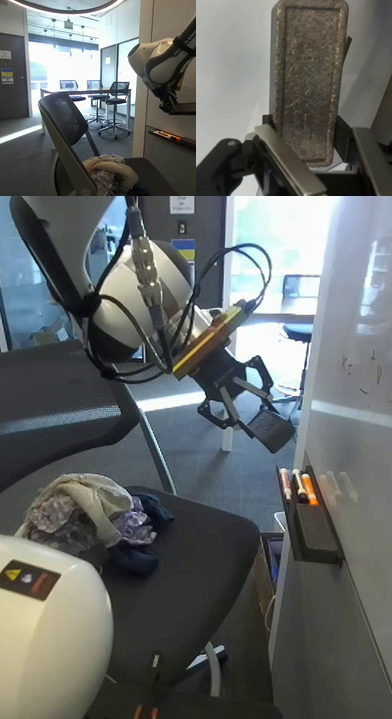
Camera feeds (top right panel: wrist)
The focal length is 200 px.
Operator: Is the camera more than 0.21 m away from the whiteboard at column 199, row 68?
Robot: yes
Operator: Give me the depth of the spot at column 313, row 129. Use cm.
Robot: I'd say 14.4 cm.
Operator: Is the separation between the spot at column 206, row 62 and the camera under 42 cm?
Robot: yes
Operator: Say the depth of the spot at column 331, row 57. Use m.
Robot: Close to 0.139 m.
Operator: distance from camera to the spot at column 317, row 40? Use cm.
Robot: That's 13.5 cm.
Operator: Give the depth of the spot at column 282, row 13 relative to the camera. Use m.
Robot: It's about 0.126 m away.
